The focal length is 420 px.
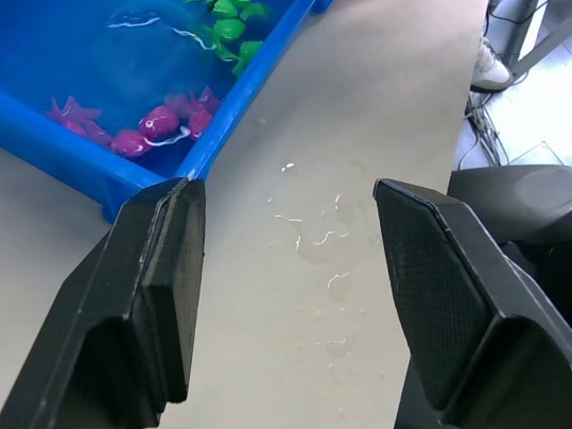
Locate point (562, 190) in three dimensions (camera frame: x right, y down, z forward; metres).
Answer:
(0.257, -0.022, 0.396)

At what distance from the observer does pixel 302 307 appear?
23.7cm

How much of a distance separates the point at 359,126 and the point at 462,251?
25.1cm

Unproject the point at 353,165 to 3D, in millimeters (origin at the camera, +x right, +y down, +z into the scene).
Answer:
(46, -34, 288)

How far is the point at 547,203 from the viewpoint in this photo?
0.396 m

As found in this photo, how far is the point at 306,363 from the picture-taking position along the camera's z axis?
225 millimetres

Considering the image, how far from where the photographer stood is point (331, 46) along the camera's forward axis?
13.11 inches

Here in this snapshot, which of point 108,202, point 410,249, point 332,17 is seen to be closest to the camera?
point 410,249

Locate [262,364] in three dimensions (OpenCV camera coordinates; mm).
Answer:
(-13, 79, 219)

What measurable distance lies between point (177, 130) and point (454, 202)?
19.1 centimetres

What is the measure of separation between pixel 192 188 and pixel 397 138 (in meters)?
0.254

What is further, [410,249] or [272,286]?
[272,286]

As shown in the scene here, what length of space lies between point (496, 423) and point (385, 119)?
10.85 inches

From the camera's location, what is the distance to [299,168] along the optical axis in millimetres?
275

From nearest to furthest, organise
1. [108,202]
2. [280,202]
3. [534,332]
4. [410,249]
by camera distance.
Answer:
[534,332] < [410,249] < [108,202] < [280,202]

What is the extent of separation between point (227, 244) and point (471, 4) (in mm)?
348

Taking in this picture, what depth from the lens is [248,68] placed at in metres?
0.204

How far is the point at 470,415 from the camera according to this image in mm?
66

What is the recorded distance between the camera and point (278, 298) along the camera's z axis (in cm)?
23.6

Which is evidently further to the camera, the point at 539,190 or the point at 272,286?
the point at 539,190

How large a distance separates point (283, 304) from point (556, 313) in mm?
186

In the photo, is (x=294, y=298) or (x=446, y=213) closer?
(x=446, y=213)

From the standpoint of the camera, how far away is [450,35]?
0.380 metres
